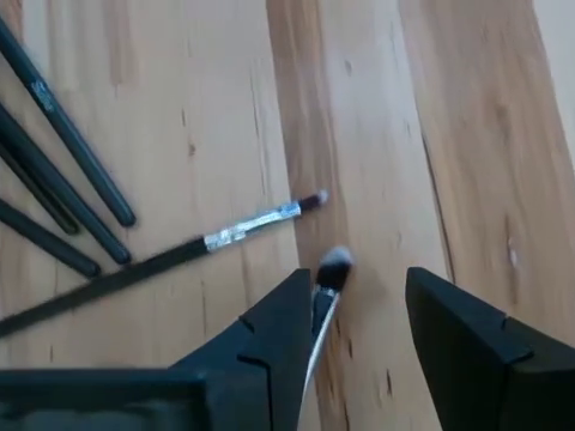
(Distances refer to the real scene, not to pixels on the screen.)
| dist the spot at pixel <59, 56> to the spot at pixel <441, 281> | 14.6 cm |
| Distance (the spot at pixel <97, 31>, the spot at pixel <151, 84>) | 2.9 cm |
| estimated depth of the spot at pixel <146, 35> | 13.9 cm |
